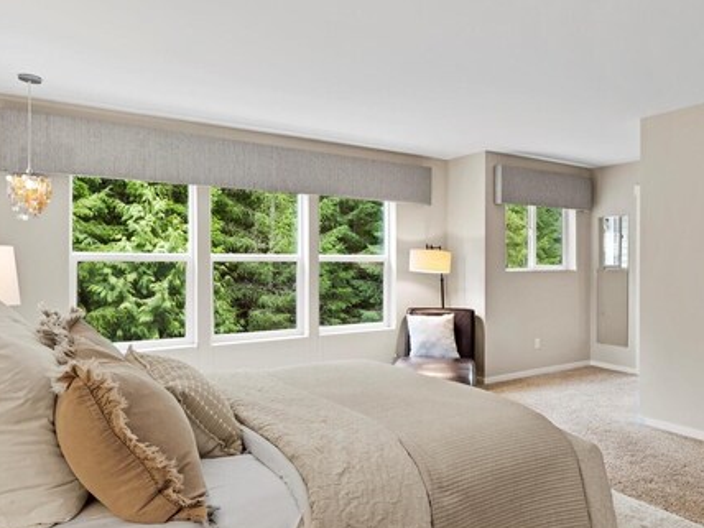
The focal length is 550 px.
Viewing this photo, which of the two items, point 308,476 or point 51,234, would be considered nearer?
point 308,476

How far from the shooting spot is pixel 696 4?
226 cm

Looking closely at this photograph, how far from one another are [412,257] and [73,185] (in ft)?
9.69

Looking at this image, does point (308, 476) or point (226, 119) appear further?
point (226, 119)

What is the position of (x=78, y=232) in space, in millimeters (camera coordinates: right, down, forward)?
(-2022, -232, 4363)

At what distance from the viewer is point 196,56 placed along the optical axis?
3144 mm

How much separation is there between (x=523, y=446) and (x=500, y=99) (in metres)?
2.61

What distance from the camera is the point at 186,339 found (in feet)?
15.2

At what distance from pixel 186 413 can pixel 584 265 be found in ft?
18.7

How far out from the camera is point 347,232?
5.44 m

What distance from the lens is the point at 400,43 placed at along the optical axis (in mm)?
2838

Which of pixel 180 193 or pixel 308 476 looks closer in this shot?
pixel 308 476

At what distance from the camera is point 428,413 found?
6.62ft

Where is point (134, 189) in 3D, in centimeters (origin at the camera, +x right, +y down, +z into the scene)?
(-169, -58, 453)

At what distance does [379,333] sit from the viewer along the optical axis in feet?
18.0

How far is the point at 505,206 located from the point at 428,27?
3422 mm

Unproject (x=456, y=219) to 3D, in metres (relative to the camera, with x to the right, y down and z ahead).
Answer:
(1.14, -0.48, 5.79)

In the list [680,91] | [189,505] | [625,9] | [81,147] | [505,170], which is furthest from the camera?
[505,170]

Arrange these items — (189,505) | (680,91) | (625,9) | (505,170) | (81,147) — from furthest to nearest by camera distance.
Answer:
(505,170), (81,147), (680,91), (625,9), (189,505)

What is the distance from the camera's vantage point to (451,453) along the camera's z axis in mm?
1715

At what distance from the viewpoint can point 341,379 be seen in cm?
265

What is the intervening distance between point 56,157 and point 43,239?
590 mm

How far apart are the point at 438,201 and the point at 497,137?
1205 mm
